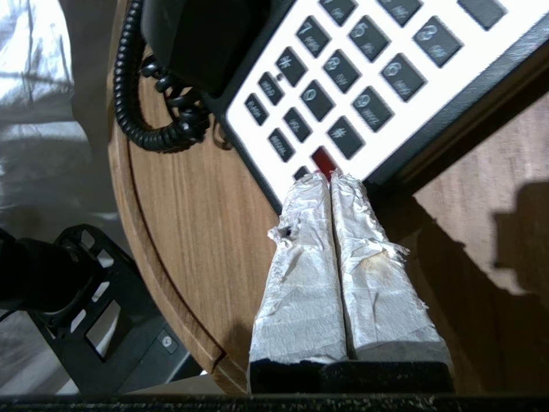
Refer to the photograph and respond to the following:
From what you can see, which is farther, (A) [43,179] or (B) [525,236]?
(A) [43,179]

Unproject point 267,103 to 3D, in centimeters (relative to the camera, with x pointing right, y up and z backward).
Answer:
(-0.3, 4.7, -16.8)

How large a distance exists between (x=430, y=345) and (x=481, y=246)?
9.7cm

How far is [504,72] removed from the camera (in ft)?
0.349

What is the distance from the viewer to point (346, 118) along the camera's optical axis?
0.464 ft

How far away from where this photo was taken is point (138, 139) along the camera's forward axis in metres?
0.264

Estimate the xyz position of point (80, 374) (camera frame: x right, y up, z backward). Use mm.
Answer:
(-245, -213, -474)

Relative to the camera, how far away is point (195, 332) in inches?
9.79

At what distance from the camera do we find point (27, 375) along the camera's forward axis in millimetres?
716

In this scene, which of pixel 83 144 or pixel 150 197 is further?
pixel 83 144

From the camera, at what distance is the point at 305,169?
0.157 m

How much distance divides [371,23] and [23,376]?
0.860 meters

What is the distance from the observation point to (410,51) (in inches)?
4.83

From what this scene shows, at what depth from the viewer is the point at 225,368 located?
0.761 ft

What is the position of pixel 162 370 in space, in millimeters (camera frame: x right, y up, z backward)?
(-130, -191, -431)

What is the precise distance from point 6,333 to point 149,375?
0.383m

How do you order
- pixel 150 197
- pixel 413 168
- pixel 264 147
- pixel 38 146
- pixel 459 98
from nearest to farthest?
pixel 459 98, pixel 413 168, pixel 264 147, pixel 150 197, pixel 38 146

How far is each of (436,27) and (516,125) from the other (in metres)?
0.055

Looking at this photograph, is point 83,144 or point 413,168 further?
point 83,144

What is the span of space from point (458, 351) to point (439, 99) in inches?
4.32

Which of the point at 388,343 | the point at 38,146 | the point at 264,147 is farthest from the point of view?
the point at 38,146

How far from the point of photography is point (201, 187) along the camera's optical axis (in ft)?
0.802

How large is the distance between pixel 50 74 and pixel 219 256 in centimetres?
32.9
